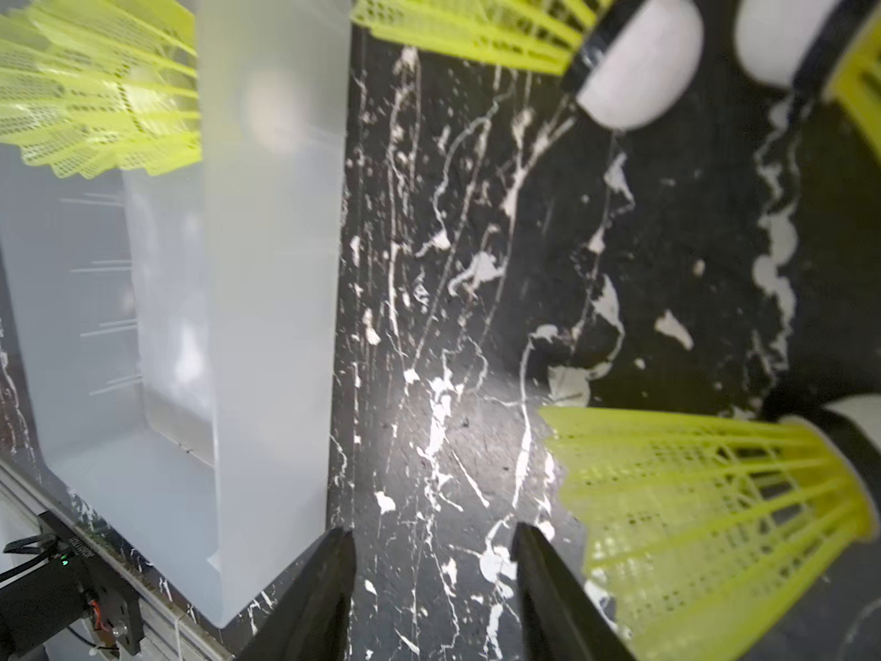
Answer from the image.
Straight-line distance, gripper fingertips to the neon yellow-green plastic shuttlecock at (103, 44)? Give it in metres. about 0.174 m
